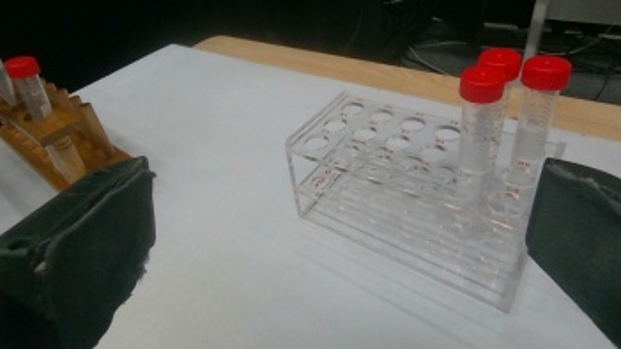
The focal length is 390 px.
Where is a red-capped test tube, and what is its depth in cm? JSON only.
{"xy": [547, 69], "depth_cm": 18.6}
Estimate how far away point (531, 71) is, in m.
0.190
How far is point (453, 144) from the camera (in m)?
0.243
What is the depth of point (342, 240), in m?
0.282
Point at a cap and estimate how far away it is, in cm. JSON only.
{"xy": [23, 68], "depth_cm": 29.1}
